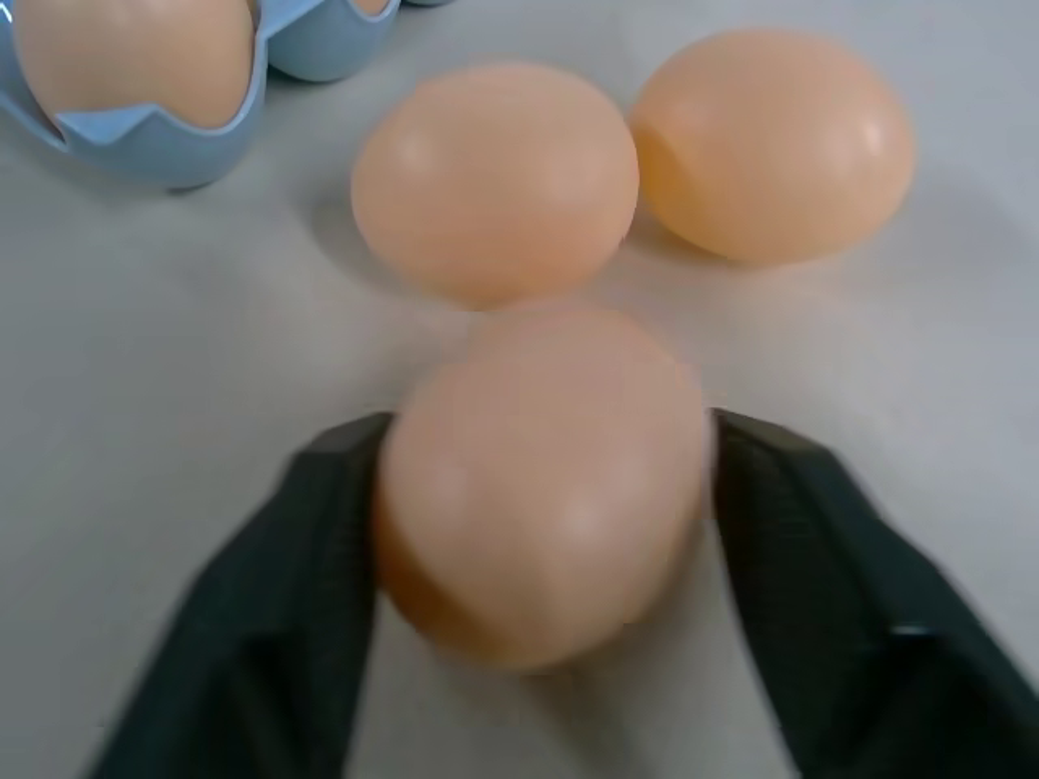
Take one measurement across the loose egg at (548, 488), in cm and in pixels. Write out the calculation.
Real span ≈ 3.9 cm
Edge pixels: (397, 416), (681, 553)
Span in pixels = √((681 - 397)² + (553 - 416)²) = 315 px
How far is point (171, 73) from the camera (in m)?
0.117
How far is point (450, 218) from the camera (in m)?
0.100
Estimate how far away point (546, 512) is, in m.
0.070
